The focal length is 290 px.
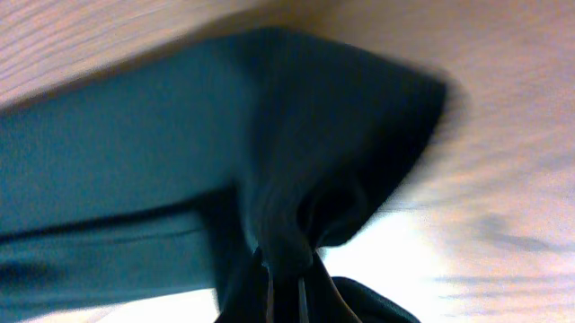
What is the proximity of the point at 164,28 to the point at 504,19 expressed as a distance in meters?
0.142

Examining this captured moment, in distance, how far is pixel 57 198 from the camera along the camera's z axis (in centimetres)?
16.2

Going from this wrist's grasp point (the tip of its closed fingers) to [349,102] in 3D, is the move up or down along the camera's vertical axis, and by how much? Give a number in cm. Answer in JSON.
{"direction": "up", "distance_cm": 5.9}

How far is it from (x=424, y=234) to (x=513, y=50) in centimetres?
10.1

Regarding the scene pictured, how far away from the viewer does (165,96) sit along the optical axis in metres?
0.132

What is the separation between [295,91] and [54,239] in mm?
168

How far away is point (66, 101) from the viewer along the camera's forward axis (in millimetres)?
140

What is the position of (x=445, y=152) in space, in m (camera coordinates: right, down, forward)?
(0.080, -0.004, 0.145)

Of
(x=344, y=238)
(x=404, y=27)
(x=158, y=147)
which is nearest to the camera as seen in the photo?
(x=404, y=27)

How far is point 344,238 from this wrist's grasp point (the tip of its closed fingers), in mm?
85

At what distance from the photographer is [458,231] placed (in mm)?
165

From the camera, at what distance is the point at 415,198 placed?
0.517 feet

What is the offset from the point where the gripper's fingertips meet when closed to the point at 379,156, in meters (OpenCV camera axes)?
(0.044, -0.037, 0.040)

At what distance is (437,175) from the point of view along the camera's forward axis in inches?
5.92

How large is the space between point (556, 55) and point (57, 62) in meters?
0.223

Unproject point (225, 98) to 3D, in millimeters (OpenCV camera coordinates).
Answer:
(-26, -27, 129)

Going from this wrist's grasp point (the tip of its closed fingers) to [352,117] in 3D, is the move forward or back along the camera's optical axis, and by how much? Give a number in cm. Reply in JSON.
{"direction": "forward", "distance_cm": 3.1}

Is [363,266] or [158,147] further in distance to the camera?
[363,266]

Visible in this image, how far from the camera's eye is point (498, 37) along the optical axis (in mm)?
121

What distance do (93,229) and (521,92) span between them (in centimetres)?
23.2

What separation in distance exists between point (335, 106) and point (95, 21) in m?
0.112

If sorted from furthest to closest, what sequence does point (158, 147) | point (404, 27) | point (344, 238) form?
point (344, 238), point (158, 147), point (404, 27)

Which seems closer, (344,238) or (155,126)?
(155,126)

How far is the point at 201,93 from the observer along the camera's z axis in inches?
5.10

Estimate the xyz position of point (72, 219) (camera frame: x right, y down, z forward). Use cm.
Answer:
(-12.3, 3.4, 16.7)

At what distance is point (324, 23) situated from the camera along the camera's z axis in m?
0.123

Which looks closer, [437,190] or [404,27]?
[404,27]
